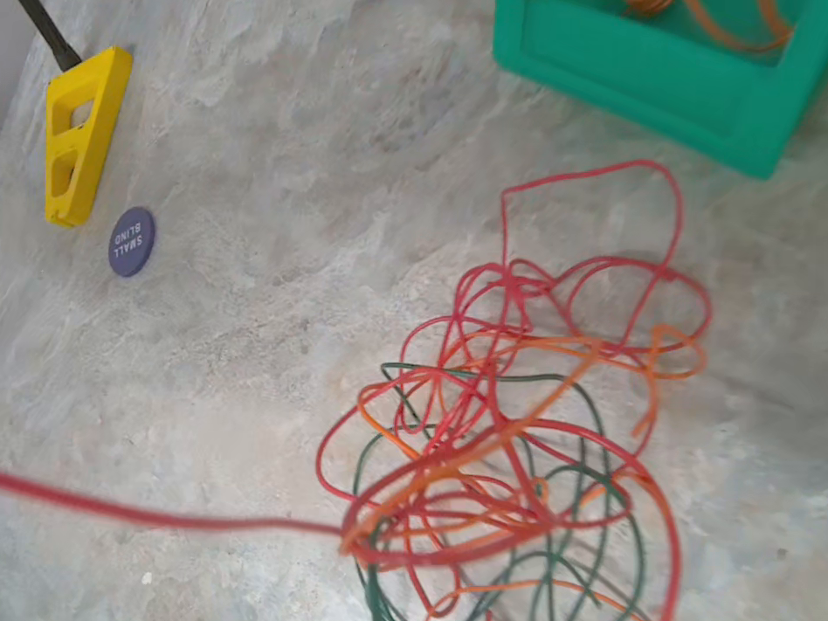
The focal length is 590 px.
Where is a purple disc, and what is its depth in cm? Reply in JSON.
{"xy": [134, 233], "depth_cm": 42.8}
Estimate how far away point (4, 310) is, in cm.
52.3
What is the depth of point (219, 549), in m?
0.34
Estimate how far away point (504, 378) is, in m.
0.26
